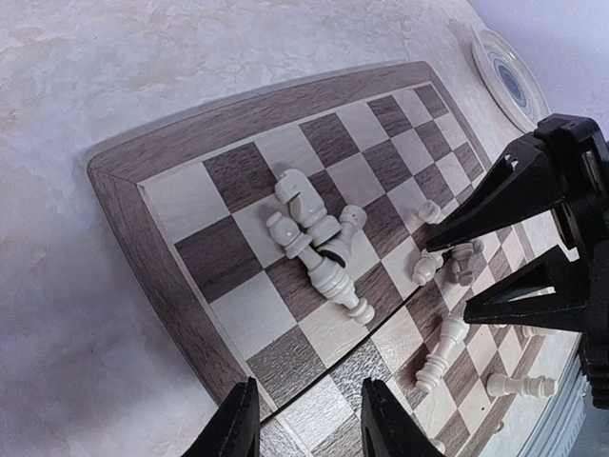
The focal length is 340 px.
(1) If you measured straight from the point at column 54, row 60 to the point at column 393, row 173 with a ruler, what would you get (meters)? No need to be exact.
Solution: approx. 0.23 meters
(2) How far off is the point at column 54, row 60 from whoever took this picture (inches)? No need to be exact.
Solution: approx. 6 inches
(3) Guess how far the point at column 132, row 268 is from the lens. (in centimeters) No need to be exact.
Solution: approx. 13 centimeters
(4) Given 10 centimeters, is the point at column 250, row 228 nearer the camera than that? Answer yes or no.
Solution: no
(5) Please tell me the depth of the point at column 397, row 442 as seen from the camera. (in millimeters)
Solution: approx. 61 millimeters
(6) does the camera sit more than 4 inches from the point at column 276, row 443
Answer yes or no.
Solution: yes
